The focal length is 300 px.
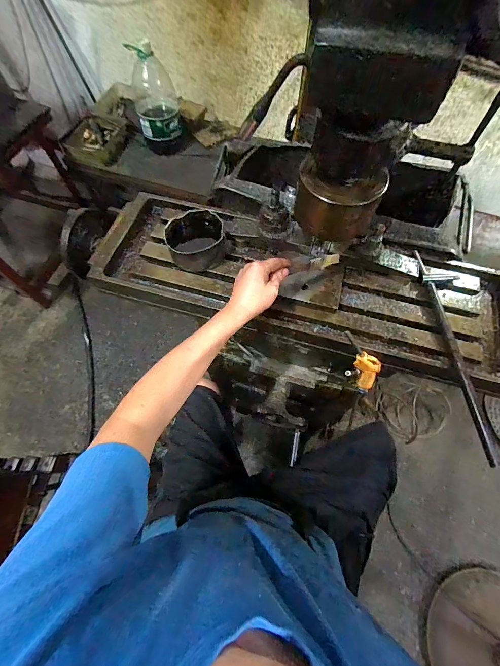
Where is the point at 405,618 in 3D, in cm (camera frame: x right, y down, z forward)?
(54.4, 99.4, 104.7)

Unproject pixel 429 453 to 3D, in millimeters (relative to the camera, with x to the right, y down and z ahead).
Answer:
(761, 510, 1271)

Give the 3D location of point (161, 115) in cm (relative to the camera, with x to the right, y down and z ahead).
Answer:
(-38.1, -93.1, 128.7)

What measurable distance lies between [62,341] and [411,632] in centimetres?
181.1

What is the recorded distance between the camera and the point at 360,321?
1.762 ft

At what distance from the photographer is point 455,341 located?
503 mm

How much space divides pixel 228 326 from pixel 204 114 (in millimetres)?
1428

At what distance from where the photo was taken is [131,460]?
29.5 centimetres

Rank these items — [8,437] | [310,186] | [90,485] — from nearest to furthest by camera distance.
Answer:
[90,485] → [310,186] → [8,437]

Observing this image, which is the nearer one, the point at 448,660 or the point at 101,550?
the point at 101,550

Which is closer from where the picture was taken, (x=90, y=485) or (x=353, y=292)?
(x=90, y=485)

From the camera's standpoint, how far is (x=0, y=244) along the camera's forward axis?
1.686m

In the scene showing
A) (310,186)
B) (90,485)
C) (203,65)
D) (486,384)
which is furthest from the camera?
(203,65)

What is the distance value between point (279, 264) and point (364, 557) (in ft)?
1.760

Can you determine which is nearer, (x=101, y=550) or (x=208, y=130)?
(x=101, y=550)

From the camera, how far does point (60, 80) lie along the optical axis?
1605mm

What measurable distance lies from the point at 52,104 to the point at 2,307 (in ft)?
3.733

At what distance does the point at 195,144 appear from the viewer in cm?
144.5

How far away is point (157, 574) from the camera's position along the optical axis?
23.5cm

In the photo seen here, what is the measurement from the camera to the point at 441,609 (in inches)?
40.86

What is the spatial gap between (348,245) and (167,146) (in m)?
1.229

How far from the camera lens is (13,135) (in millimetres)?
1184

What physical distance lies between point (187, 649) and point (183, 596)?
1.66 inches
